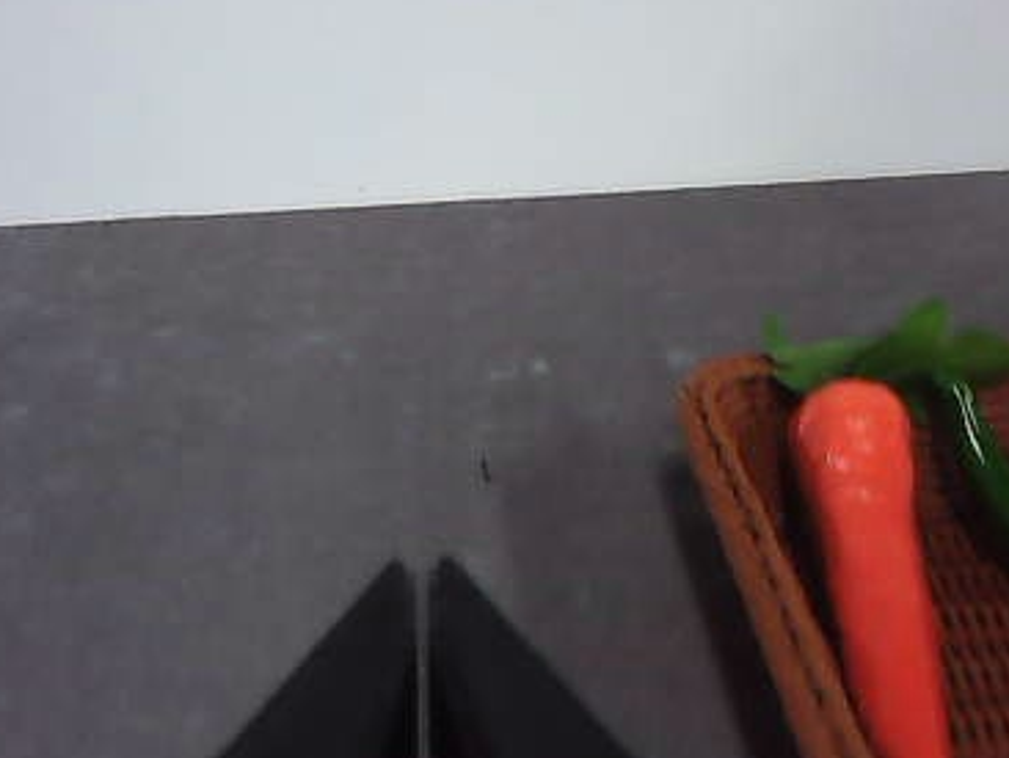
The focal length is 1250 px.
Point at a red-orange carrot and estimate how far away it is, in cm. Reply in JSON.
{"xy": [853, 423], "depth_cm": 40.4}
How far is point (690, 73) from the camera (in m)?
0.733
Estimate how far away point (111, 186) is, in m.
0.759
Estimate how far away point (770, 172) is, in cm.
76.5
